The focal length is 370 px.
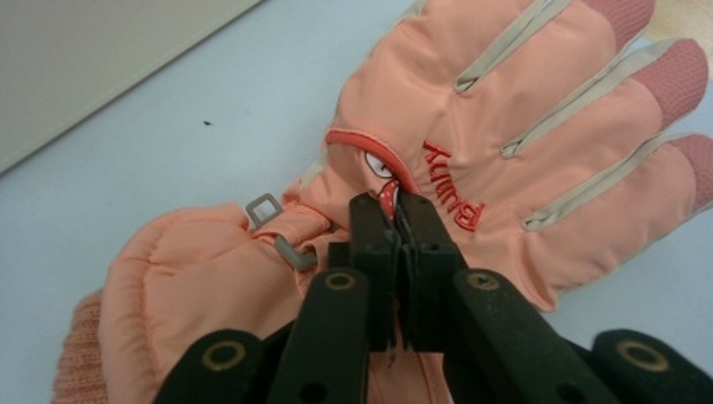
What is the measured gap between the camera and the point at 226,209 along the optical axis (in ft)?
0.396

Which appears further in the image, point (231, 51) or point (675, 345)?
point (231, 51)

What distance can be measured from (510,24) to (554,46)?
0.014 m

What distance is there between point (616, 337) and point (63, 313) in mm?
162

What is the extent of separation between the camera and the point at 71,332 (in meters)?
0.110

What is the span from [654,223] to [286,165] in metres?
0.122

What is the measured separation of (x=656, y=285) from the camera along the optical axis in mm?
130

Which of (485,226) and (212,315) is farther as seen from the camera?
(485,226)

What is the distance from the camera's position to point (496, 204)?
11.5cm

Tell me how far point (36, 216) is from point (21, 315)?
37 mm

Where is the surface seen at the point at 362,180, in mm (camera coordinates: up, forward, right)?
(6, 109, 2)

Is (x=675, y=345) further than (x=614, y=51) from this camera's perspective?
Yes

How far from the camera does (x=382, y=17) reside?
176mm

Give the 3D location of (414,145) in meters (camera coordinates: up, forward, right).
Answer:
(0.016, 0.104, 0.017)

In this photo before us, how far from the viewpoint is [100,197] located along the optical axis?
14.3cm

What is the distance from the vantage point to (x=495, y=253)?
0.362 feet

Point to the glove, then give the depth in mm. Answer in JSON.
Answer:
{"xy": [470, 143], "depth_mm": 110}

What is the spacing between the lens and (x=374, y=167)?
10.2cm
